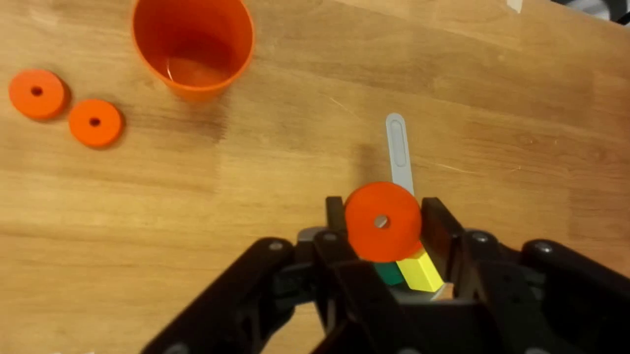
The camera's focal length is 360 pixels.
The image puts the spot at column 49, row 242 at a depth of 28.0cm.
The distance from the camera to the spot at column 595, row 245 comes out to 47.1cm.
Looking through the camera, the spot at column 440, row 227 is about 14.2cm away.
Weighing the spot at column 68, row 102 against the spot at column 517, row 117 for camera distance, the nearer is the spot at column 68, row 102.
